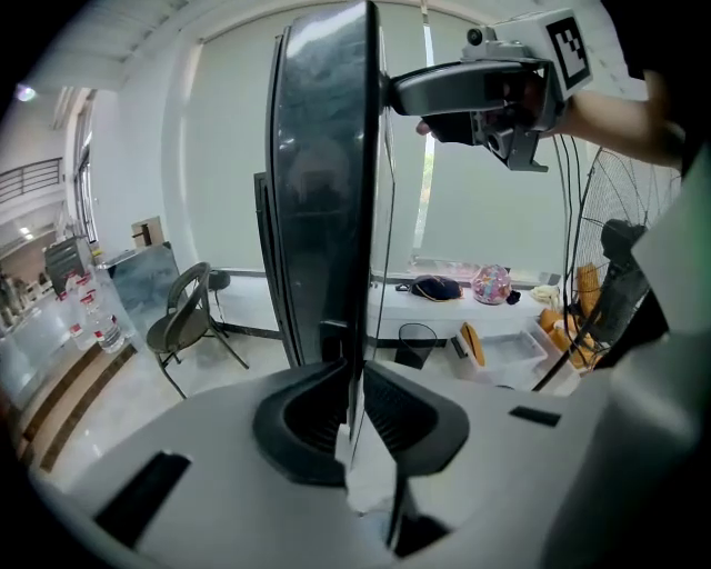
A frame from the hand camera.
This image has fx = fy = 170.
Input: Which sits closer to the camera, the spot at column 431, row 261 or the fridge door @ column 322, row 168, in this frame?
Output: the fridge door @ column 322, row 168
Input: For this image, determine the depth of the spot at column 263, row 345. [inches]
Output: roughly 42.9 inches
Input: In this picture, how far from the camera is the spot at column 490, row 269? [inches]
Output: roughly 37.1 inches
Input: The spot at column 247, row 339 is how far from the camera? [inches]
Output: roughly 43.7 inches
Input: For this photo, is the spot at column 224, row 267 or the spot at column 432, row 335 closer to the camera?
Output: the spot at column 432, row 335
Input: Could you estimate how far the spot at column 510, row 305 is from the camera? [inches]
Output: roughly 38.1 inches
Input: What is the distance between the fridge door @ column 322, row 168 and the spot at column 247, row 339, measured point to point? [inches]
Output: roughly 55.7 inches
